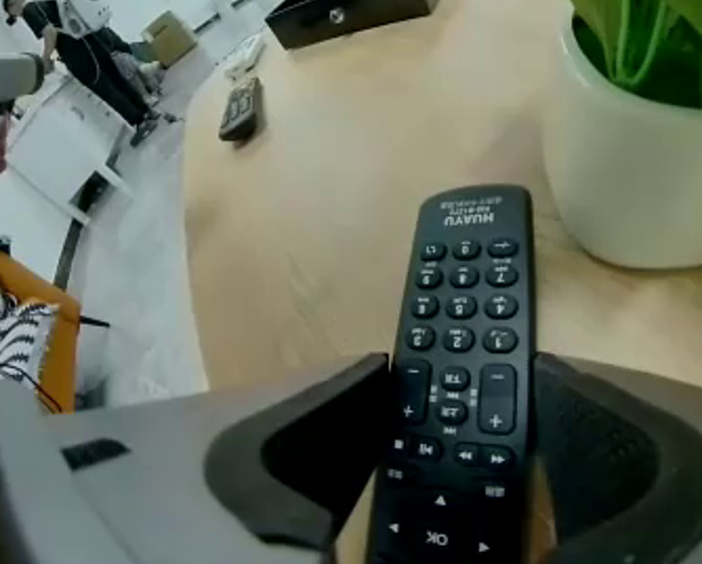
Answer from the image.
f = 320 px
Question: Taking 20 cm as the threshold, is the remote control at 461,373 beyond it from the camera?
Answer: no

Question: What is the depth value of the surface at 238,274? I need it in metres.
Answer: about 0.230 m

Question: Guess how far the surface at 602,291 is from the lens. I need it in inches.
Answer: about 4.3 in

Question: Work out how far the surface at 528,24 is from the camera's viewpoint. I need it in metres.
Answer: about 0.195 m

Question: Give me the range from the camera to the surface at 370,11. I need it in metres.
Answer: about 0.303 m

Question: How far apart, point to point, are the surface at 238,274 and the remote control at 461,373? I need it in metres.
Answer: about 0.175 m

